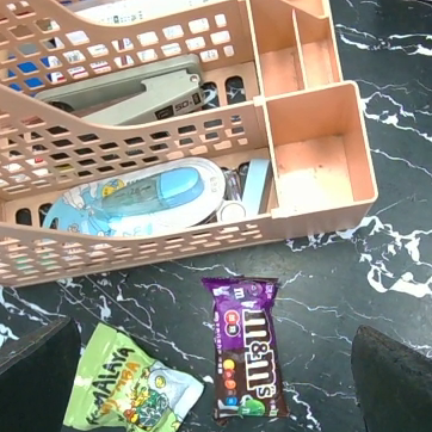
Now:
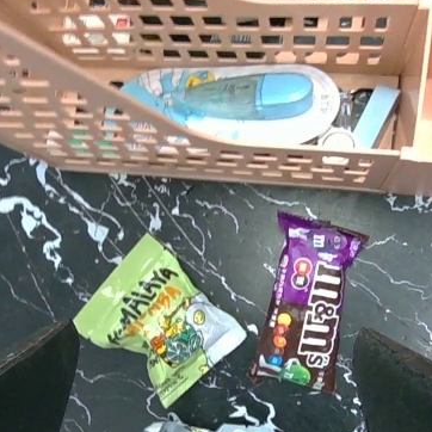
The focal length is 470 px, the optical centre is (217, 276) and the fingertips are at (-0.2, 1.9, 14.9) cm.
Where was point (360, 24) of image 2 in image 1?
[220, 123]
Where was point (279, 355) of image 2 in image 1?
[233, 395]
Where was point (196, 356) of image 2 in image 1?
[166, 415]
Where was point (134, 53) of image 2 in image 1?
[54, 179]
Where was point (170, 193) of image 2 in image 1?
[111, 284]
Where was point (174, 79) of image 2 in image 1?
[92, 191]
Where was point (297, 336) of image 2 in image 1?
[243, 375]
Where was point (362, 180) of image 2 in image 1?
[260, 236]
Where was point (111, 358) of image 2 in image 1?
out of view
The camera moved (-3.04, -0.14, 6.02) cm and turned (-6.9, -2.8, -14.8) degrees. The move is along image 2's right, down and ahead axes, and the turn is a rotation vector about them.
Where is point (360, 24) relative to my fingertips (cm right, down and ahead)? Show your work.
Same point in image 1: (220, 123)
Lens distortion: small
Corrected for the turn = (220, 123) rotated by (6.9, 2.8, 14.8) degrees = (292, 67)
Disparity in x = 292 - 360 = -68 px
Pixels from centre = 292 - 217 = 75 px
Depth = (focal length · move right - pixels from centre · move ahead) / disparity = (470 · (-3.04) - 75 · 6.02) / (-68) = (-1428.8 - 451.5) / (-68) = -1880.3 / (-68) = 27.7 cm
Right of the camera ≈ 8.5 cm
Down from the camera ≈ -15.1 cm
From the fingertips = (right, down, depth) - fingertips = (8.5, -15.1, 27.7) - (-0.2, 1.9, 14.9) = (8.7, -17.0, 12.8) cm
Is that point where the fingertips would close? no
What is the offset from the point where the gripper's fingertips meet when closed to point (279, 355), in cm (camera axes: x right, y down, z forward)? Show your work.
Same point in image 1: (233, 395)
Lens distortion: small
Corrected for the turn = (233, 395) rotated by (6.9, 2.8, 14.8) degrees = (232, 340)
Disparity in x = 232 - 279 = -47 px
Pixels from centre = 232 - 217 = 15 px
Depth = (focal length · move right - pixels from centre · move ahead) / disparity = (470 · (-3.04) - 15 · 6.02) / (-47) = (-1428.8 - 90.3) / (-47) = -1519.1 / (-47) = 32.3 cm
Right of the camera = (x - centre x) · depth / focal length = (279 - 217) · 32.3 / 470 = 4.3 cm
Down from the camera = (y - centre y) · depth / focal length = (355 - 276) · 32.3 / 470 = 5.4 cm
From the fingertips = (right, down, depth) - fingertips = (4.3, 5.4, 32.3) - (-0.2, 1.9, 14.9) = (4.5, 3.5, 17.4) cm
Is that point where the fingertips would close? no
